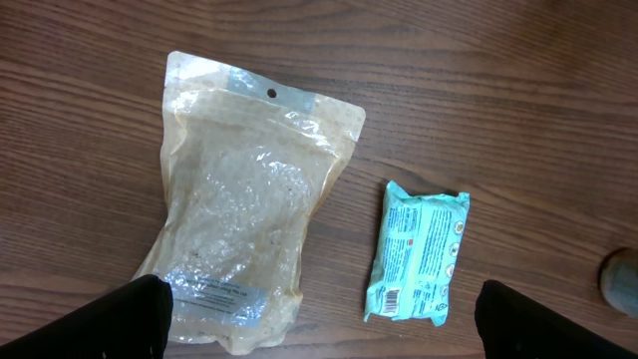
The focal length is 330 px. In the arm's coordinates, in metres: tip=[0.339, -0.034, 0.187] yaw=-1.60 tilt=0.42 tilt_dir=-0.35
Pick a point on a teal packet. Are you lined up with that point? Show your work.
Teal packet: pixel (424, 218)
Going straight down, the gripper lands at: (289, 211)
Offset right in the image ≈ 0.114 m
Offset up in the image ≈ -0.008 m
Image right, in the arm's axes = (cos(yaw), sin(yaw)) = (cos(-1.60), sin(-1.60)) = (-0.029, -1.000)
Image up, in the arm's axes = (-sin(yaw), cos(yaw)) = (1.000, -0.029)
Move = offset right × image right + offset up × image up = 0.114 × (-0.029, -1.000) + (-0.008) × (1.000, -0.029) = (-0.011, -0.114) m
New position = tip + move = (0.339, -0.034) + (-0.011, -0.114) = (0.328, -0.148) m
Distance to move = √((-0.011)² + (-0.114)²) = 0.115 m
Lined up (within 0.02 m)? 0.115 ≥ 0.02, so no
